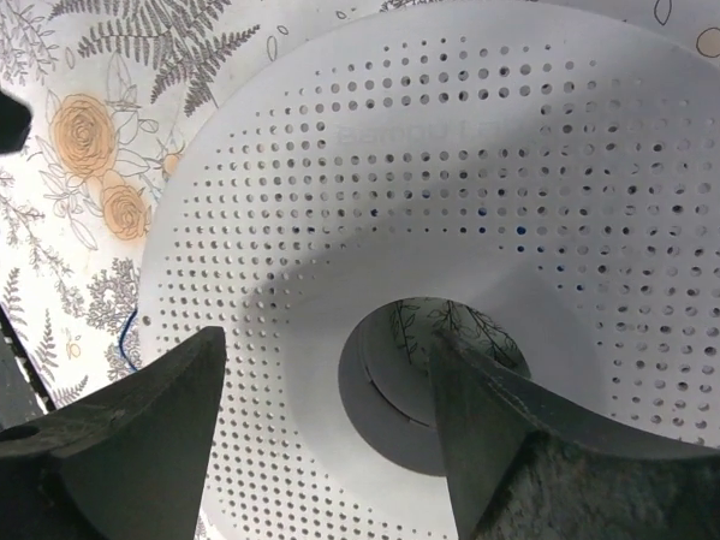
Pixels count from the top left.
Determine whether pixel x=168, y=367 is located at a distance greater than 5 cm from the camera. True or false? true
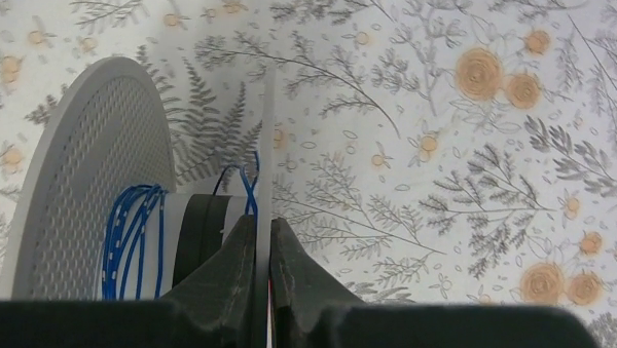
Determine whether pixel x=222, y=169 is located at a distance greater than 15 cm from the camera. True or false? true
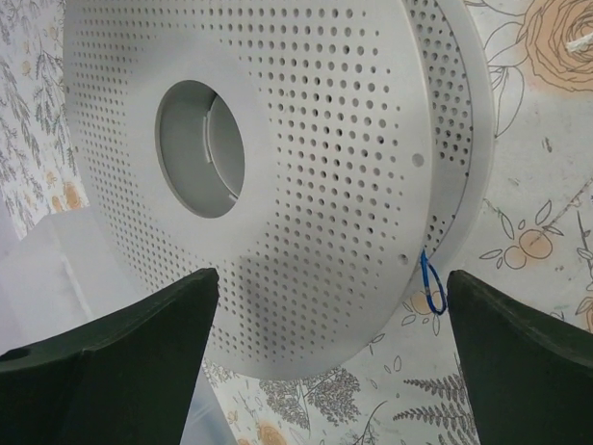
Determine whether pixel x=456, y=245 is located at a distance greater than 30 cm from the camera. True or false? false
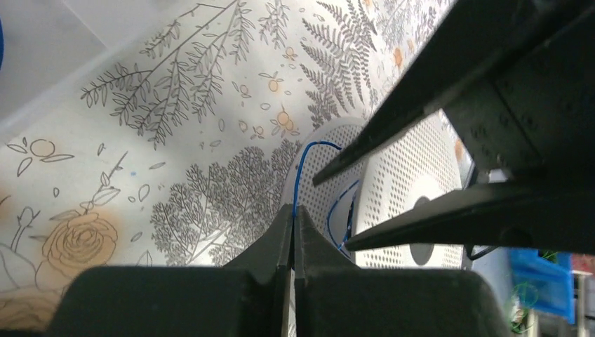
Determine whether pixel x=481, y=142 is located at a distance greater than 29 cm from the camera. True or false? false
